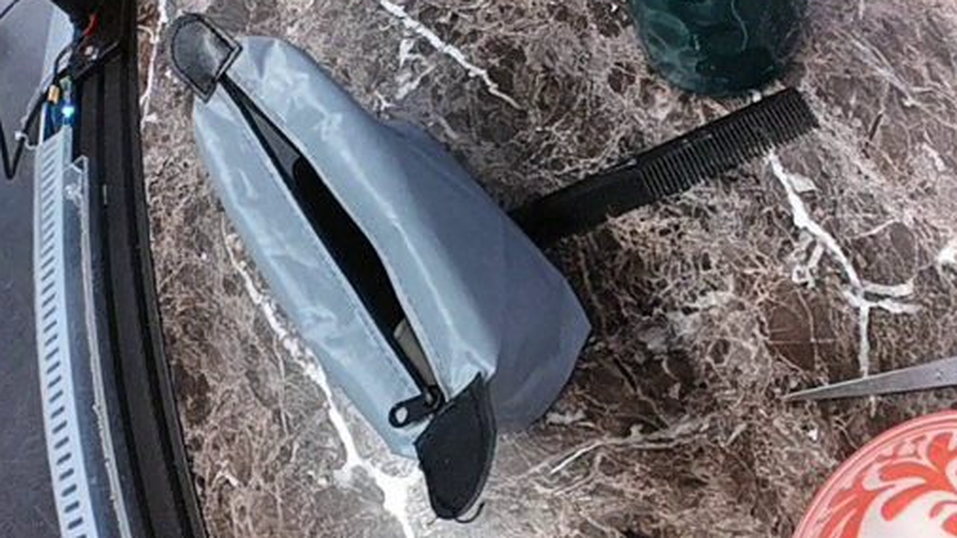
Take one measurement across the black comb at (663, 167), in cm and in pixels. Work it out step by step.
Real size ≈ 2.3 cm
Edges: (655, 148), (675, 193)
Apparent size = √((675 − 655)² + (193 − 148)²) = 49 px
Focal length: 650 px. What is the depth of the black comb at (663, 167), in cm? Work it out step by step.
Depth = focal length × real size / apparent size = 650 × 2.3 / 49 = 30.5 cm
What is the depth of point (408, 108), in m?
0.35
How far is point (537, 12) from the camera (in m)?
0.34
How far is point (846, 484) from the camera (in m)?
0.18
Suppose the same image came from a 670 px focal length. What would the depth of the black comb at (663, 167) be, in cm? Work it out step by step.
Depth = focal length × real size / apparent size = 670 × 2.3 / 49 = 31.4 cm
